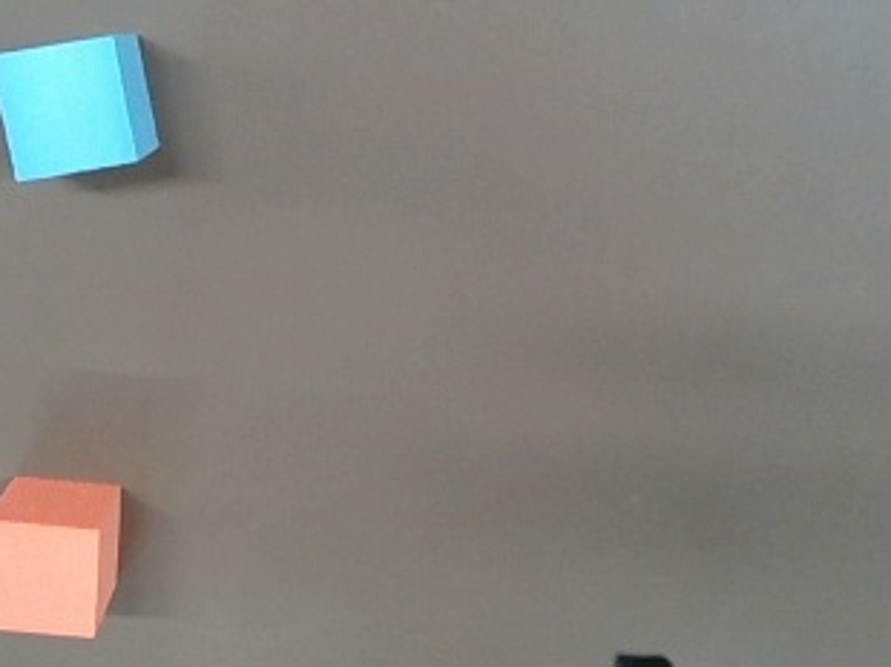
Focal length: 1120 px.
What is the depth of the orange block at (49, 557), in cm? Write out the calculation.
Physical span ≈ 8.0 cm
Opposite edges: (43, 634), (55, 482)
Span in pixels = √((55 − 43)² + (634 − 482)²) = 152 px
Distance = focal length × physical span ÷ span in pixels = 1120 × 8.0 ÷ 152 = 58.9 cm
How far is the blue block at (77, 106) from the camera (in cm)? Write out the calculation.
Physical span ≈ 6.9 cm
Opposite edges: (4, 120), (149, 93)
Span in pixels = √((149 − 4)² + (120 − 93)²) = 147 px
Distance = focal length × physical span ÷ span in pixels = 1120 × 6.9 ÷ 147 = 52.6 cm
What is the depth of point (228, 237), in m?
0.60
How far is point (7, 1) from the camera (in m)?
0.57
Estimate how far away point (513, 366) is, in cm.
61.9
